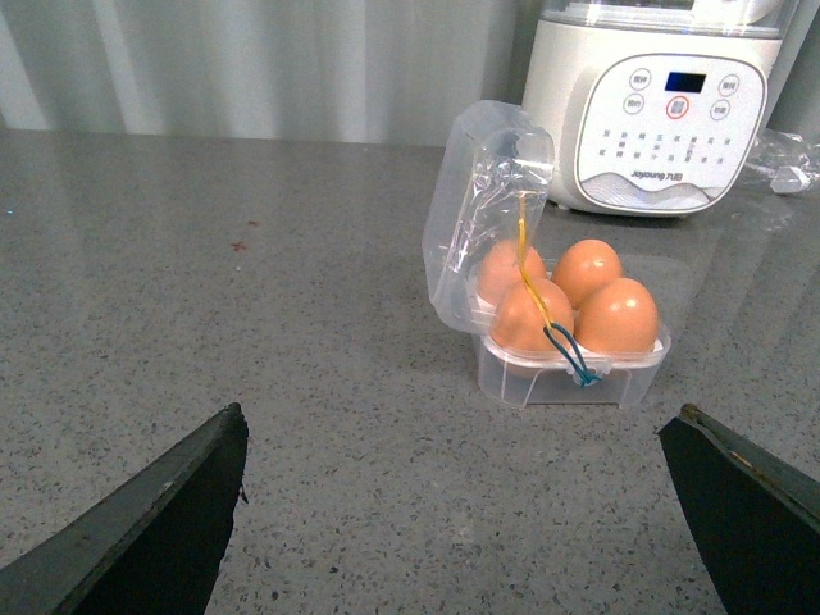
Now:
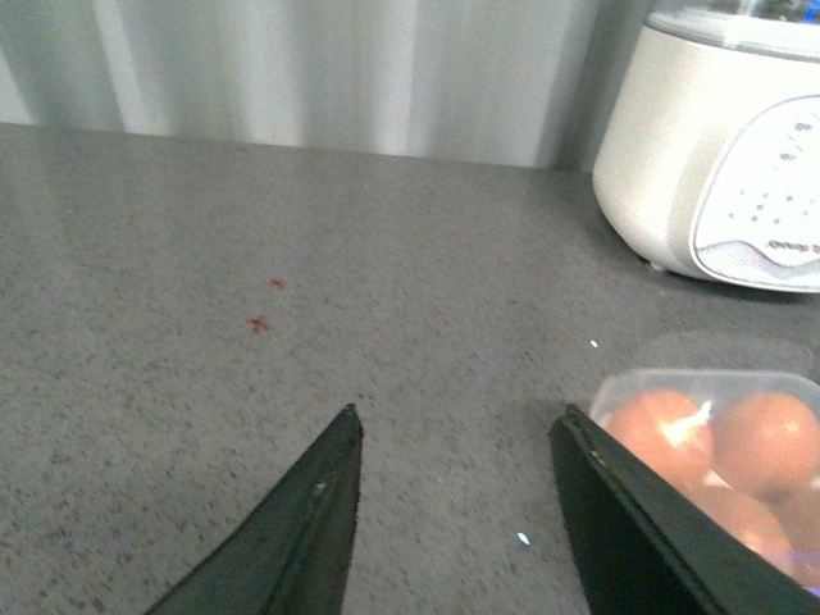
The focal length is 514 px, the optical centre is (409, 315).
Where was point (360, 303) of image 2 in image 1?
[317, 233]
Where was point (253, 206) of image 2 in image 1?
[234, 178]
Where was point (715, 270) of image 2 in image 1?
[598, 199]
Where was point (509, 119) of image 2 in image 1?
[450, 105]
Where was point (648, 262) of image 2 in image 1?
[556, 204]
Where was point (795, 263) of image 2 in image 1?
[656, 188]
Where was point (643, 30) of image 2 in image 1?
[539, 22]
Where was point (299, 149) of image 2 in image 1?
[275, 141]
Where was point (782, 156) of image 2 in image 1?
[629, 102]
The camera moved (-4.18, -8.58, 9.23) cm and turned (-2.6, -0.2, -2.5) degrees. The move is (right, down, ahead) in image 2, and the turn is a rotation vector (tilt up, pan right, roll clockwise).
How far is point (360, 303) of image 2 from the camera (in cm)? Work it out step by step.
In image 1: (317, 233)
Lens distortion: small
Corrected for the turn = (317, 233) rotated by (2.6, 0.2, 2.5) degrees = (322, 205)
Shift in y = 205 - 303 = -98 px
Pixels from centre = 205 - 315 = -110 px
Depth = (focal length · move down - pixels from centre · move ahead) / shift = (514 · (-8.58) - (-110) · 9.23) / (-98) = (-4410.12 - (-1015.3)) / (-98) = -3394.82 / (-98) = 34.6 cm
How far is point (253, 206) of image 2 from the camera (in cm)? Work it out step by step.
In image 1: (234, 178)
Lens distortion: small
Corrected for the turn = (234, 178) rotated by (2.6, 0.2, 2.5) degrees = (240, 145)
Shift in y = 145 - 206 = -61 px
Pixels from centre = 145 - 315 = -170 px
Depth = (focal length · move down - pixels from centre · move ahead) / shift = (514 · (-8.58) - (-170) · 9.23) / (-61) = (-4410.12 - (-1569.1)) / (-61) = -2841.02 / (-61) = 46.6 cm
